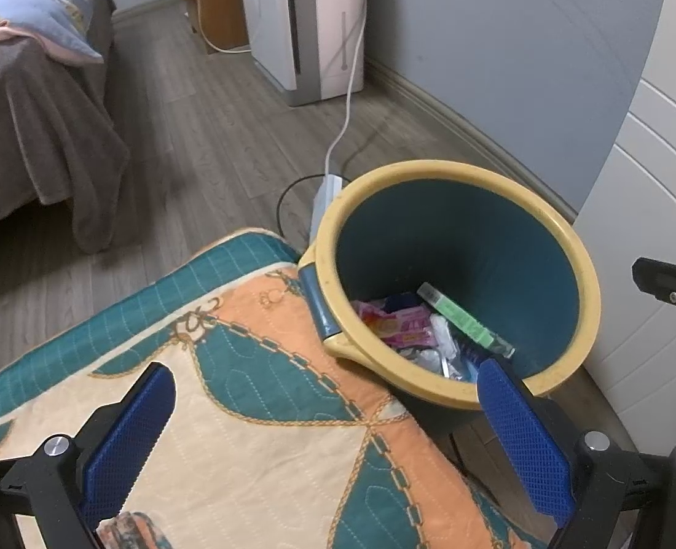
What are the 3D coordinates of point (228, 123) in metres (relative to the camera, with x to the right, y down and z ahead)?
(-0.293, -0.402, 0.927)

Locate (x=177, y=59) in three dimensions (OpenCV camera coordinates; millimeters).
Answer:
(-662, -885, 1283)

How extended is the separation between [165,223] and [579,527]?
0.786 metres

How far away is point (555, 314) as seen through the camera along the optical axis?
1.090 feet

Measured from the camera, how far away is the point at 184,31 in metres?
1.570

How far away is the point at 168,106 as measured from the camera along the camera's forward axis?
3.334 feet

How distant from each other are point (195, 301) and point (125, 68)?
1.585 meters

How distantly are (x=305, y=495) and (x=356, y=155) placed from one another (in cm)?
73.3

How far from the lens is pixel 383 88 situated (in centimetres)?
98.9

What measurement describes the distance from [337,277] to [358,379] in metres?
0.078

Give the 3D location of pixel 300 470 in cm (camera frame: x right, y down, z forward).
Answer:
(-2.5, 13.4, 23.4)

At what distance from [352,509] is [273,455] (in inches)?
2.62

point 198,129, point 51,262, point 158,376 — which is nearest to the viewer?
point 158,376

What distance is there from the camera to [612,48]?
0.382 metres

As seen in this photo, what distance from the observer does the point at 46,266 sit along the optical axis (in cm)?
64.3

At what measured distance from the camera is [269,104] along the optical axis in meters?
0.983

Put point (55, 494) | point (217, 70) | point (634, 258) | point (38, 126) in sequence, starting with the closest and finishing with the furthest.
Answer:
point (55, 494) → point (634, 258) → point (38, 126) → point (217, 70)

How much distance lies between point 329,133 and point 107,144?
0.525 metres

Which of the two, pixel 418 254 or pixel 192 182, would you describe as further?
pixel 192 182

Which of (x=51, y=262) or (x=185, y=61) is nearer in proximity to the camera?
(x=51, y=262)

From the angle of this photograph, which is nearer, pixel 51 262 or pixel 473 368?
pixel 473 368

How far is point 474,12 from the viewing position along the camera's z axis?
58.9 cm

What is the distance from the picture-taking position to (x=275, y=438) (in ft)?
0.813
